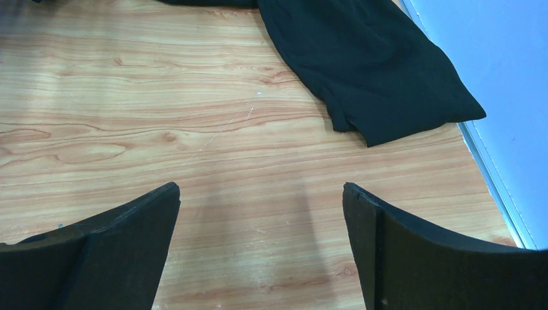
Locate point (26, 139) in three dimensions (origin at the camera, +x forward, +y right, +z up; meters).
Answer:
(0.189, -0.169, 0.009)

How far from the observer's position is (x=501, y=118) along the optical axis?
0.967ft

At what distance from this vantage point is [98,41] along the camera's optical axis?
0.765 ft

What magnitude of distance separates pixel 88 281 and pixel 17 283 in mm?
22

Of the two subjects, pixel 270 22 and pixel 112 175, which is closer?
pixel 112 175

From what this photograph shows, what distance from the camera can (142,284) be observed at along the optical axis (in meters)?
0.11

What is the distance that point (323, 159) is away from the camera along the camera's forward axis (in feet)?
0.73

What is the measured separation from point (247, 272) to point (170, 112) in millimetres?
132

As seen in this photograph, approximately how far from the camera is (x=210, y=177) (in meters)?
0.20

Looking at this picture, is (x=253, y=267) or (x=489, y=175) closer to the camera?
(x=253, y=267)

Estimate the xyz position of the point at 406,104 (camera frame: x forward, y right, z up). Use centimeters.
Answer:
(23.7, 11.6, 4.2)

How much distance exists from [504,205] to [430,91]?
0.16 m

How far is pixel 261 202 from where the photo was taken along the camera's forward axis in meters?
0.20

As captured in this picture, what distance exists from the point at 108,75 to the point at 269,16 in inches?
5.99

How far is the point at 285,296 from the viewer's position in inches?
6.97

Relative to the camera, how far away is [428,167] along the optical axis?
9.41 inches

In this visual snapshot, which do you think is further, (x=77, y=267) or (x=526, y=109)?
(x=526, y=109)

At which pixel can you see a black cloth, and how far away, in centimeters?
(362, 64), 25.7 centimeters
